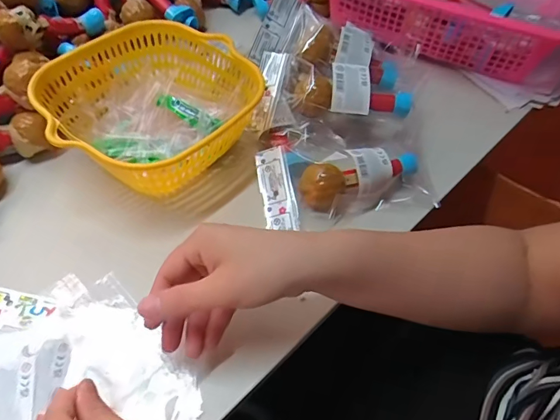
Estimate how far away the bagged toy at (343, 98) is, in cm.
47.3
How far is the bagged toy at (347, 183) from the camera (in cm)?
43.8
